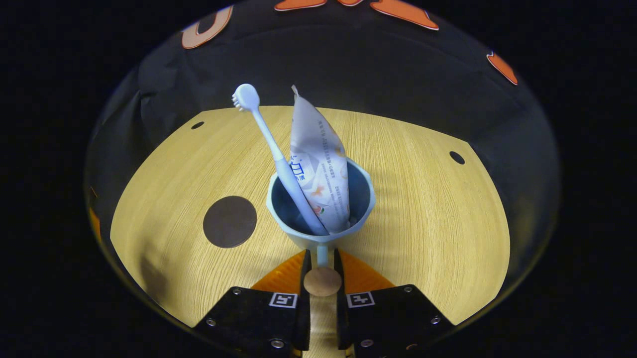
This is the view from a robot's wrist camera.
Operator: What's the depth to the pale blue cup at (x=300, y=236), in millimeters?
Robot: 105 mm
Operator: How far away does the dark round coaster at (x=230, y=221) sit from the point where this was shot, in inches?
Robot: 7.9 in
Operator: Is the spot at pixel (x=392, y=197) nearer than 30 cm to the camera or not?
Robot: Yep
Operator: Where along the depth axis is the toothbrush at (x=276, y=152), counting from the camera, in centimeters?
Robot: 11.0 cm
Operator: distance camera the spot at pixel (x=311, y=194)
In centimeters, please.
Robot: 11.4 cm
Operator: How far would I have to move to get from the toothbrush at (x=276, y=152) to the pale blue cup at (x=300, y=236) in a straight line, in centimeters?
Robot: 7.0 cm
